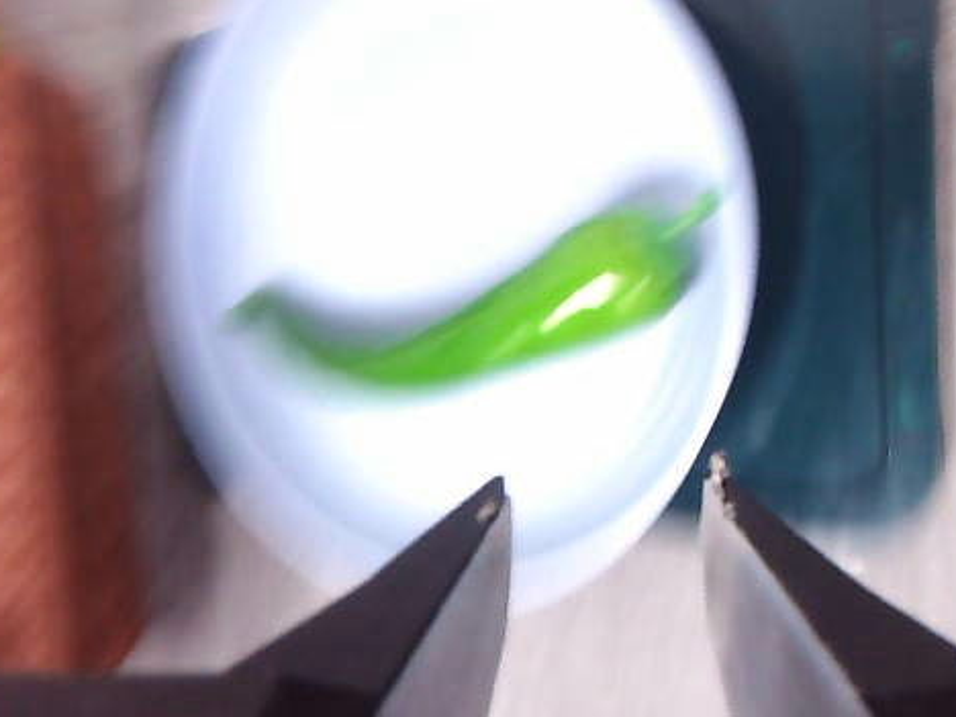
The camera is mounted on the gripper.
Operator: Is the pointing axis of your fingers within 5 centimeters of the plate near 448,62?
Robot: No
